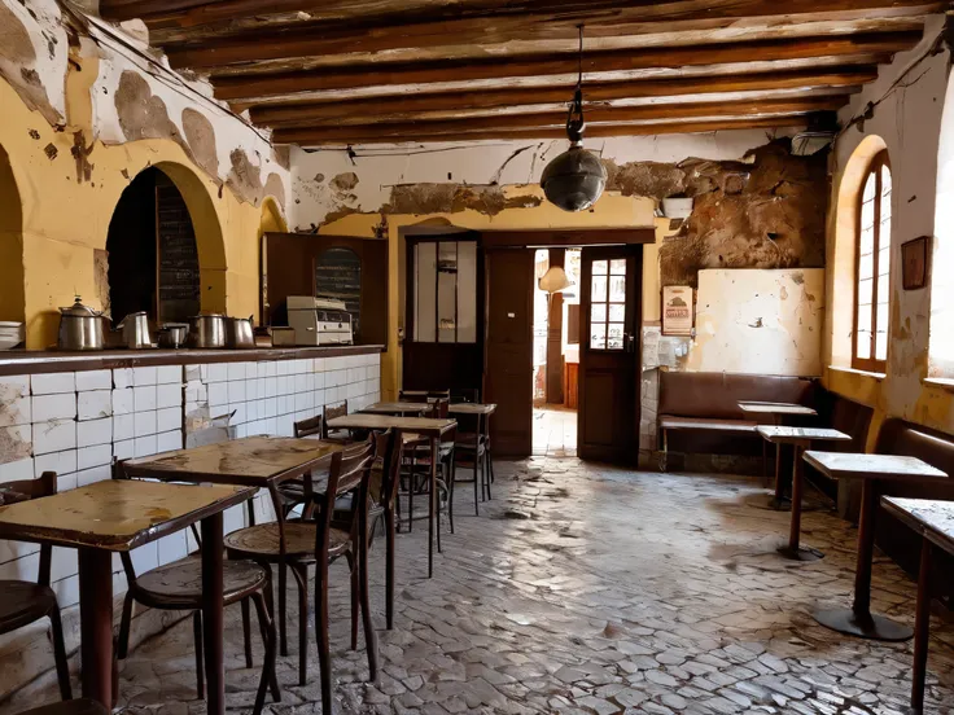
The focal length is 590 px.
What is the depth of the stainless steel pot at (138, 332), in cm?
365.0
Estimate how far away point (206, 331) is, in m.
4.094
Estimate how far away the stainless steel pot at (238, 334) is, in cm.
428.1
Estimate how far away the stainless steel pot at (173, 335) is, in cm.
402.7
